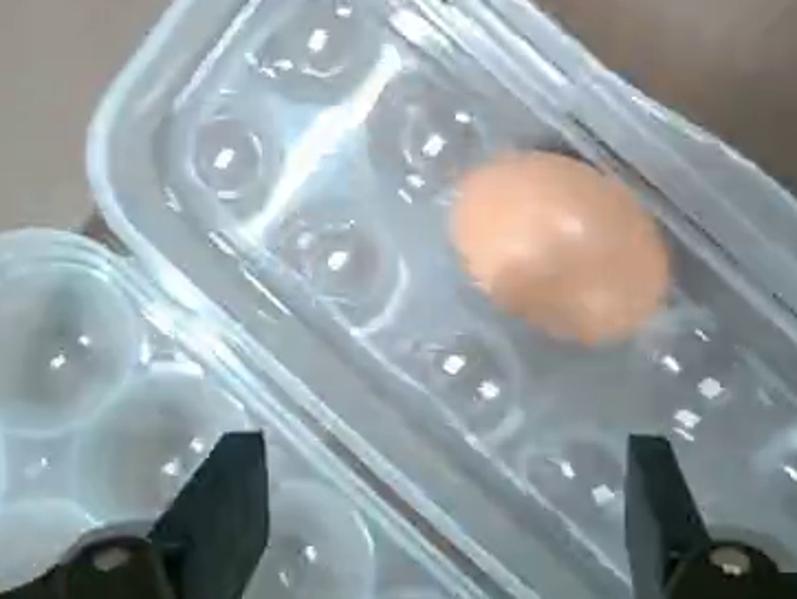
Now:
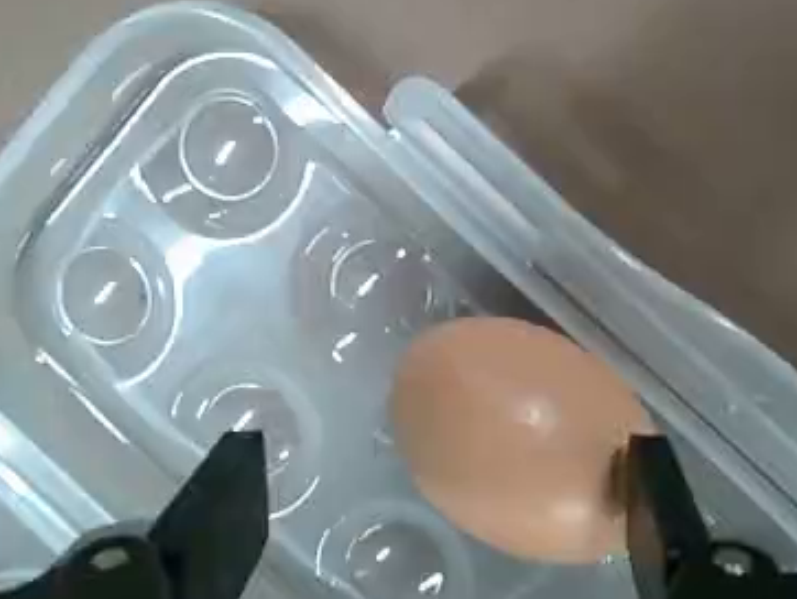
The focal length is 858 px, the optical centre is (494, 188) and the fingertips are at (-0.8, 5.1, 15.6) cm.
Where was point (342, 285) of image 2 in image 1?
[414, 141]
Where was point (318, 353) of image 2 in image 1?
[395, 198]
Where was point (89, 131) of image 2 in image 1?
[211, 21]
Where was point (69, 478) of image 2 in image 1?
[211, 304]
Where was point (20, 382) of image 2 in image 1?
[167, 226]
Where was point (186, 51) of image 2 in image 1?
out of view
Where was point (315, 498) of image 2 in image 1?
[396, 317]
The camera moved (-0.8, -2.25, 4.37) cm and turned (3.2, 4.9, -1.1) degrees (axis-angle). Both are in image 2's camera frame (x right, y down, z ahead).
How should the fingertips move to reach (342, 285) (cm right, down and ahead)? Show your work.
Match in image 1: (414, 141)
Lens distortion: small
Without the rotation = (414, 141) rotated by (-3.2, -4.9, 1.1) degrees = (340, 186)
Disparity in y = 186 - 285 = -99 px
Pixels from centre = 186 - 188 = -2 px
Depth = (focal length * move down - pixels from centre * move ahead) / disparity = (858 * (-2.25) - (-2) * 4.37) / (-99) = (-1930.5 - (-8.74)) / (-99) = -1921.76 / (-99) = 19.4 cm
Right of the camera = (x - centre x) * depth / focal length = (342 - 494) * 19.4 / 858 = -3.4 cm
Down from the camera = (y - centre y) * depth / focal length = (285 - 188) * 19.4 / 858 = 2.2 cm
From the fingertips = (right, down, depth) - fingertips = (-3.4, 2.2, 19.4) - (-0.8, 5.1, 15.6) = (-2.6, -2.9, 3.8) cm
Would closing now pinch that exact spot? no
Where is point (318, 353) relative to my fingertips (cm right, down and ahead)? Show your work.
Match in image 1: (395, 198)
Lens distortion: small
Without the rotation = (395, 198) rotated by (-3.2, -4.9, 1.1) degrees = (319, 244)
Disparity in y = 244 - 353 = -109 px
Pixels from centre = 244 - 188 = 56 px
Depth = (focal length * move down - pixels from centre * move ahead) / disparity = (858 * (-2.25) - 56 * 4.37) / (-109) = (-1930.5 - 244.72) / (-109) = -2175.22 / (-109) = 20.0 cm
Right of the camera = (x - centre x) * depth / focal length = (318 - 494) * 20.0 / 858 = -4.1 cm
Down from the camera = (y - centre y) * depth / focal length = (353 - 188) * 20.0 / 858 = 3.8 cm
From the fingertips = (right, down, depth) - fingertips = (-4.1, 3.8, 20.0) - (-0.8, 5.1, 15.6) = (-3.3, -1.3, 4.4) cm
Would closing now pinch that exact spot? no
